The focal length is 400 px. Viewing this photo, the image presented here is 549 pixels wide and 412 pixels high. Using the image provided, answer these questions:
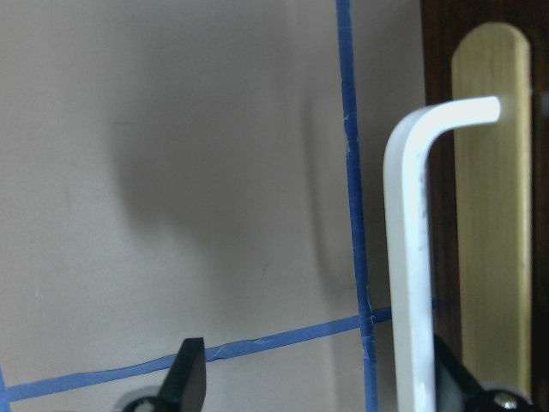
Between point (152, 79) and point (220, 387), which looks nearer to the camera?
point (152, 79)

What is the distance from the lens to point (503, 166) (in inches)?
6.38

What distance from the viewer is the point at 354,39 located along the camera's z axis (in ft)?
0.881

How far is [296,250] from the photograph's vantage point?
28.6 centimetres

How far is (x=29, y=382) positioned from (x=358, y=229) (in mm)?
243

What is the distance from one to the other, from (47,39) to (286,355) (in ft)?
0.846

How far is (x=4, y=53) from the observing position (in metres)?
0.223

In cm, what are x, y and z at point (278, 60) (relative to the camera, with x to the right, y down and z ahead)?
(-0.2, -9.4, 25.9)

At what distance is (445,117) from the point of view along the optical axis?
0.506 feet

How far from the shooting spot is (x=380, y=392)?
1.070 ft

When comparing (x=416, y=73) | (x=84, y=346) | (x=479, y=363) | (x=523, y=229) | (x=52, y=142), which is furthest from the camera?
(x=416, y=73)

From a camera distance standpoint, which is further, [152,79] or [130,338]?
[130,338]

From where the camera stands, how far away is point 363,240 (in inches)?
11.71

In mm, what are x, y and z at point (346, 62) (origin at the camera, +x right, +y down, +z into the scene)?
(43, -96, 270)

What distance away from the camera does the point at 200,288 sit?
27.5cm

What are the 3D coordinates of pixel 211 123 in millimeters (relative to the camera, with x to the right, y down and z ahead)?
(-45, -53, 256)

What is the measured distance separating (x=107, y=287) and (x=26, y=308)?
4.9 centimetres

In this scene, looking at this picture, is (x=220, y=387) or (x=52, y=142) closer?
(x=52, y=142)

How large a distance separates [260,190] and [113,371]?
0.157 m

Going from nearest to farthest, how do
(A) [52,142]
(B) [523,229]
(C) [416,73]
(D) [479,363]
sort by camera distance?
(B) [523,229] < (D) [479,363] < (A) [52,142] < (C) [416,73]

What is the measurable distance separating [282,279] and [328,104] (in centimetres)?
12.7

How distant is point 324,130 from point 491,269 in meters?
0.142

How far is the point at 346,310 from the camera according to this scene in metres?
0.305
